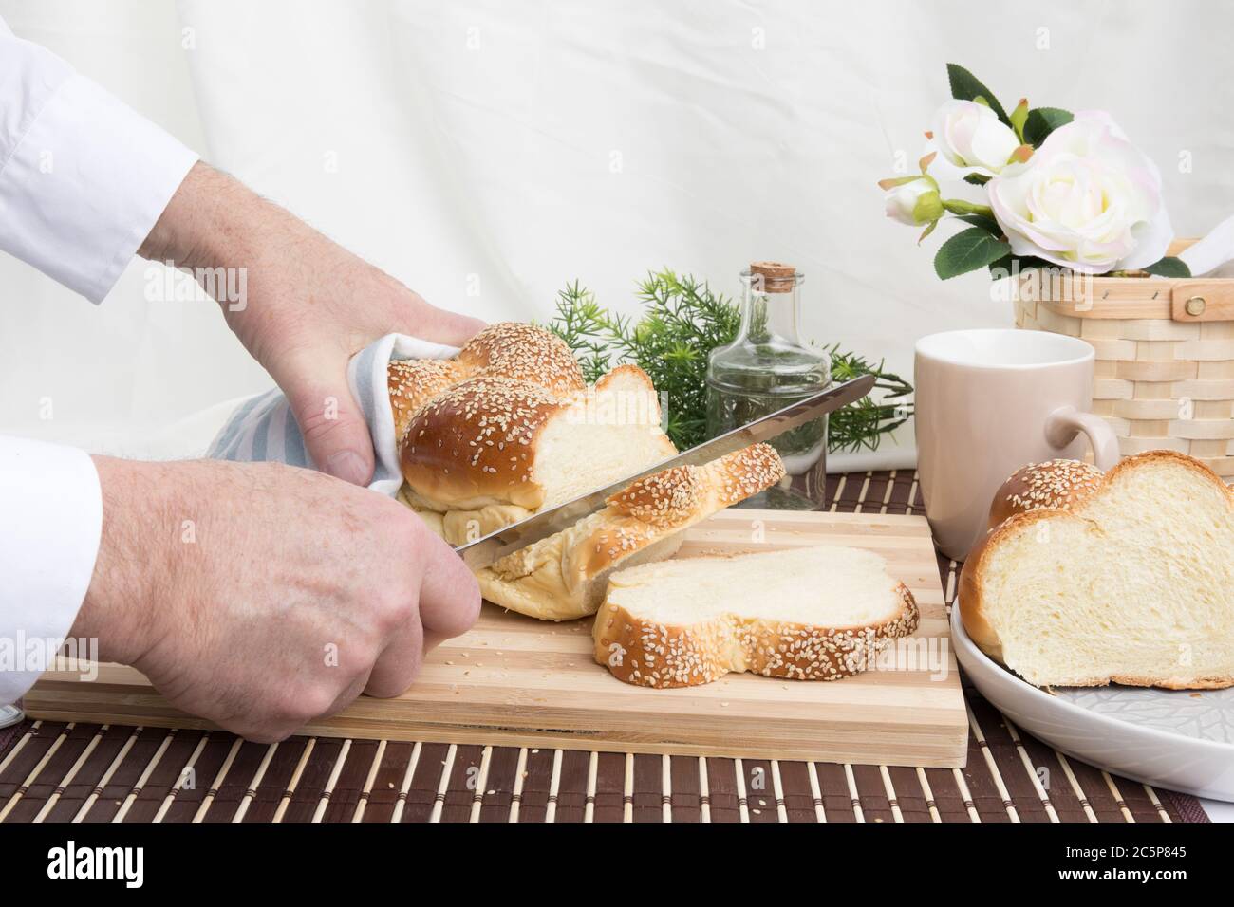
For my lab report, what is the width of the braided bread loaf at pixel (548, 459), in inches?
5.8

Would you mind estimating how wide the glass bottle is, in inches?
2.5

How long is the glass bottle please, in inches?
5.0

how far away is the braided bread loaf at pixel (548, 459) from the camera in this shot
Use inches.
34.0

